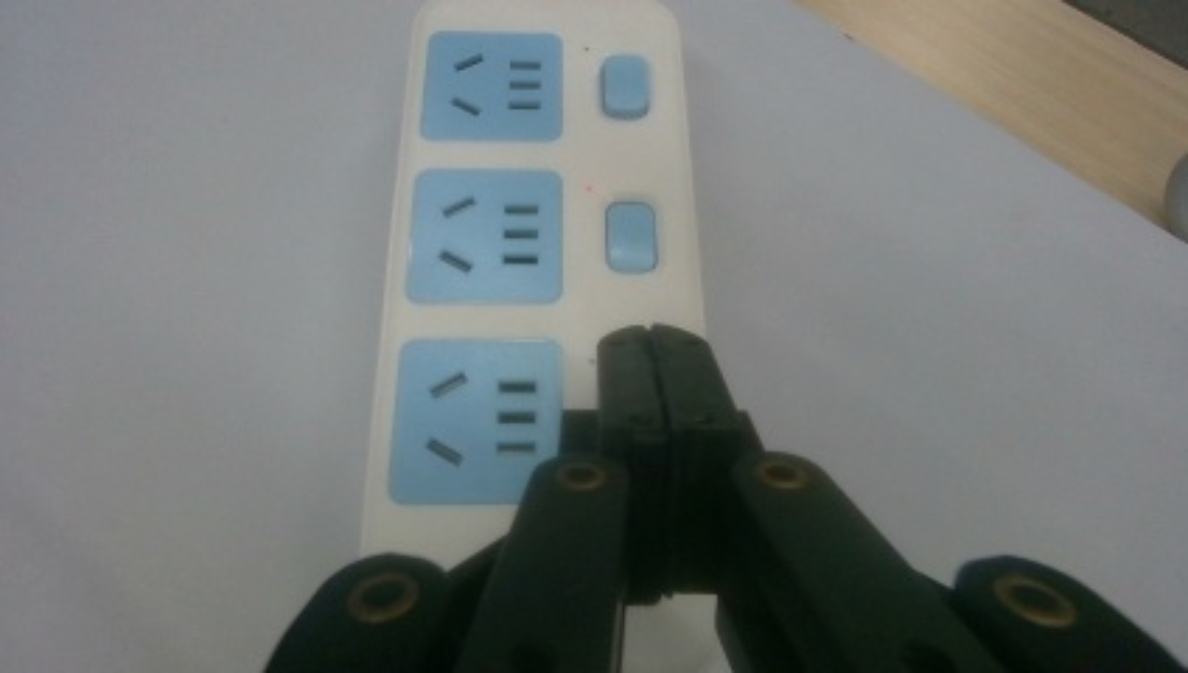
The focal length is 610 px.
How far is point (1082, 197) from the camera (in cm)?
18.8
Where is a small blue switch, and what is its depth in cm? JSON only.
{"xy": [629, 217], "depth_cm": 14.4}
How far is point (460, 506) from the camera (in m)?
0.120
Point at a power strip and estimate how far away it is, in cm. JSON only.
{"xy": [542, 256], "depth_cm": 13.9}
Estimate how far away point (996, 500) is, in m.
0.156
